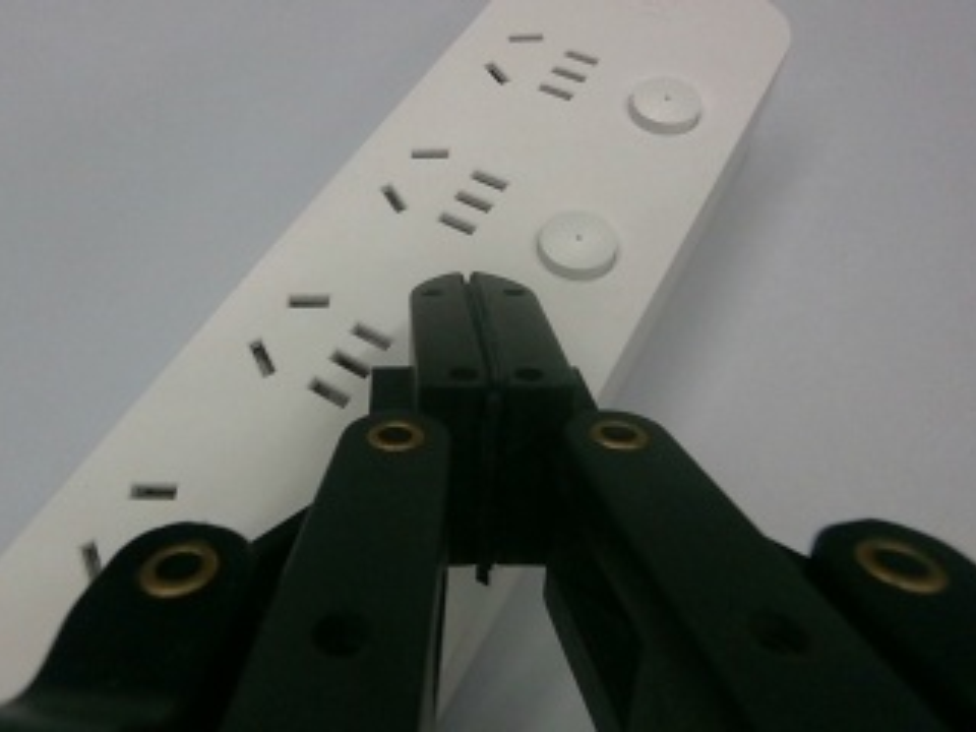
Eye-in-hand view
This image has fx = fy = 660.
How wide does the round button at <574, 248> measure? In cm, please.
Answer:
About 1.4 cm, judging by the image.
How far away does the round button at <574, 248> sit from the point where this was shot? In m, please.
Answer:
The round button at <574, 248> sits about 0.121 m away.
